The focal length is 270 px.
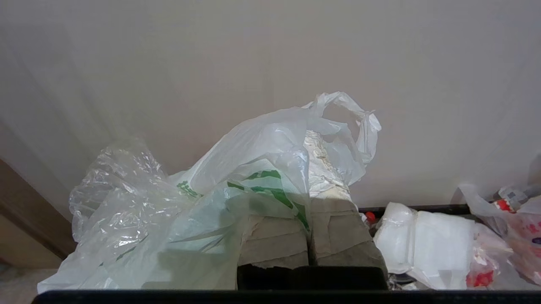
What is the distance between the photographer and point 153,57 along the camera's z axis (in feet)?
1.762

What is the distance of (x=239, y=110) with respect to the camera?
0.624 metres

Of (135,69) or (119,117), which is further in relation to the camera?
(119,117)

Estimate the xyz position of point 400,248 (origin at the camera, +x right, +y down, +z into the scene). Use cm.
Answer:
(33.9, 25.1, 71.5)

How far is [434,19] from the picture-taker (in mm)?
487

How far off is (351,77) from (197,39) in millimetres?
315

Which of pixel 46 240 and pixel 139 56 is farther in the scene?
pixel 46 240

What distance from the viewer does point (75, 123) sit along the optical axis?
649 mm

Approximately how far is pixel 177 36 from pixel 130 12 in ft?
0.279

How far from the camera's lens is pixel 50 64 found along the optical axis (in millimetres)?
544

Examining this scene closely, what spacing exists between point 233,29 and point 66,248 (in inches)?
31.45

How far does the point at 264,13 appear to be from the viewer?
0.482 metres

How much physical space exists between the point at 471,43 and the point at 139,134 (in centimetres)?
74.3

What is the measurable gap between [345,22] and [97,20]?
44.7cm

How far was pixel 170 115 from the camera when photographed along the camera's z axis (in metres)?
0.634

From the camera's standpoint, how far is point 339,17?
485mm

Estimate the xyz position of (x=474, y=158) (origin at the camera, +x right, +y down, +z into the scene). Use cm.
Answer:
(55.0, 1.4, 73.3)

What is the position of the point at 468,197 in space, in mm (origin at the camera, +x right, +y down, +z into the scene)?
(575, 129, 787)

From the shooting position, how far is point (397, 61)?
1.779 feet

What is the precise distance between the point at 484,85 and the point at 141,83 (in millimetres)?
731

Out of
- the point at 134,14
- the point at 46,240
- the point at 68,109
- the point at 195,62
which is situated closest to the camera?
the point at 134,14

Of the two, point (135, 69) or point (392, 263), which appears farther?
point (392, 263)

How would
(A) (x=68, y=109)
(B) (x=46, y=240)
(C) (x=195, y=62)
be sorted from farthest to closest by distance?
(B) (x=46, y=240)
(A) (x=68, y=109)
(C) (x=195, y=62)
